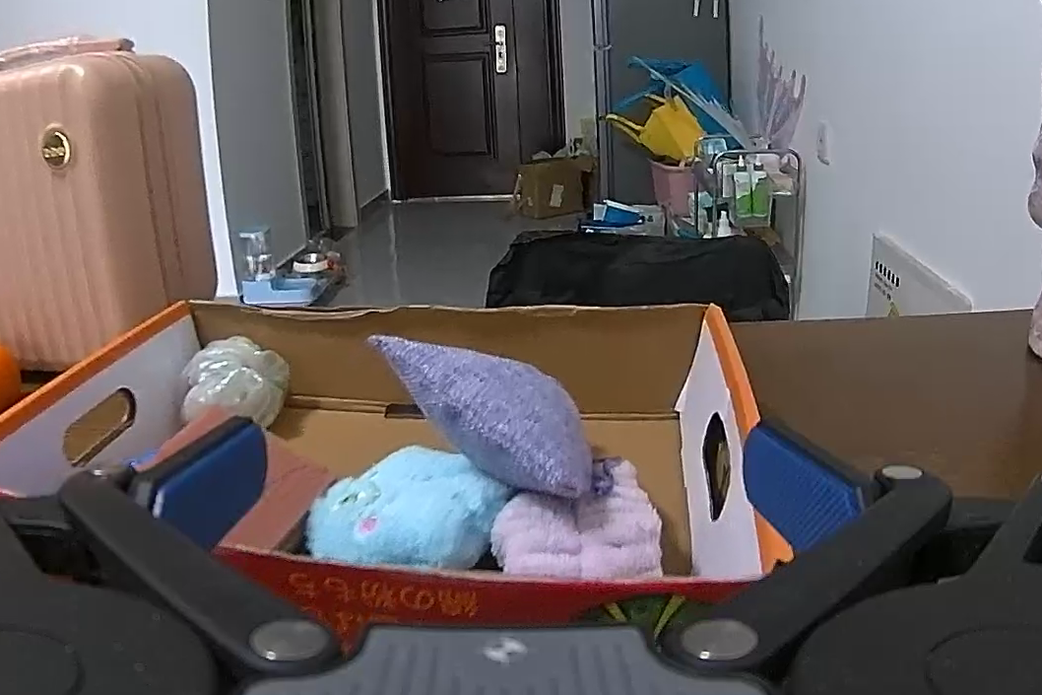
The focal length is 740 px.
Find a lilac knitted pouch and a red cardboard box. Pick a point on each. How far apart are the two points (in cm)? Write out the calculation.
Lilac knitted pouch: pixel (507, 414), depth ~ 25.0 cm
Red cardboard box: pixel (655, 379), depth ~ 40.4 cm
Offset across the image ~ 8.4 cm
Depth offset = 40.4 - 25.0 = 15.4 cm
Total distance = sqrt(offset across the image**2 + depth offset**2) = sqrt(8.4**2 + 15.4**2) = 17.5 cm
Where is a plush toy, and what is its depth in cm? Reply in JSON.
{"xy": [420, 508], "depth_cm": 26.2}
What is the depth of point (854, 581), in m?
0.06
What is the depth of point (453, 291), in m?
3.14
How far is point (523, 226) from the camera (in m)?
4.12
